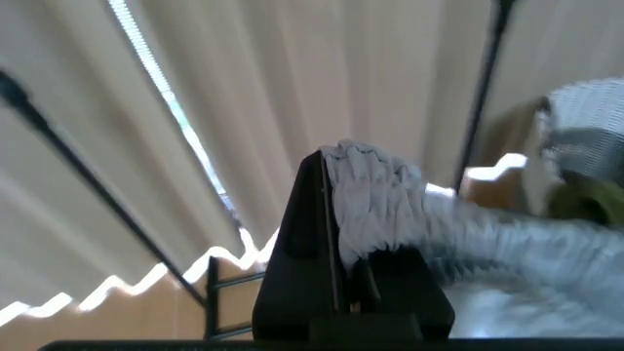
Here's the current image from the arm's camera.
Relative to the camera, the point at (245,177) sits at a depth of 89.6 cm.
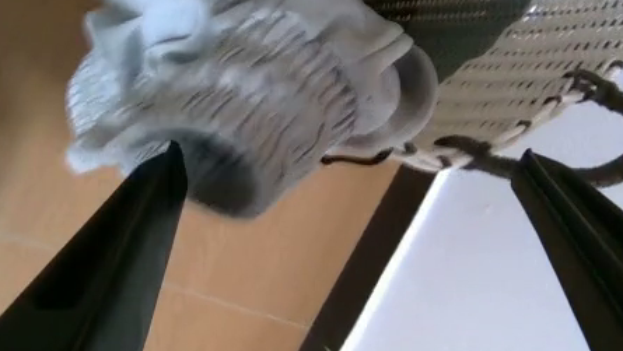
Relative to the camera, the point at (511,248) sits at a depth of 67.6 cm.
